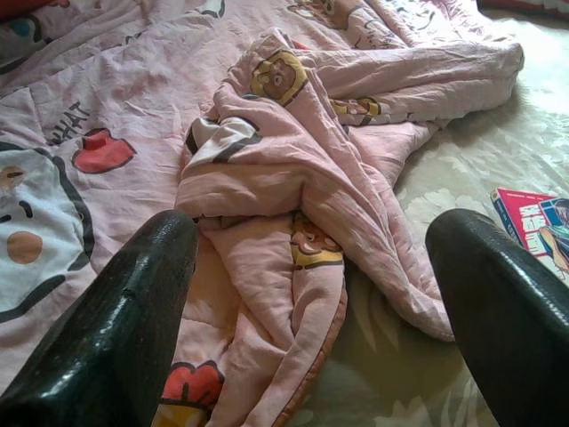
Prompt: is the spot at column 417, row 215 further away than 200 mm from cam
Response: yes

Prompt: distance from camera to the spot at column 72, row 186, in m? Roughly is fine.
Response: 0.36 m

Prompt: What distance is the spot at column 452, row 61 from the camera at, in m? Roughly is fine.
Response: 0.53 m

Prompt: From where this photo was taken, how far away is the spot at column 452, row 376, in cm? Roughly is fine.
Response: 30 cm

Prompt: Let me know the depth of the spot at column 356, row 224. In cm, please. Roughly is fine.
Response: 30 cm

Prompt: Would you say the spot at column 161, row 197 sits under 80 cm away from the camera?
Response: yes

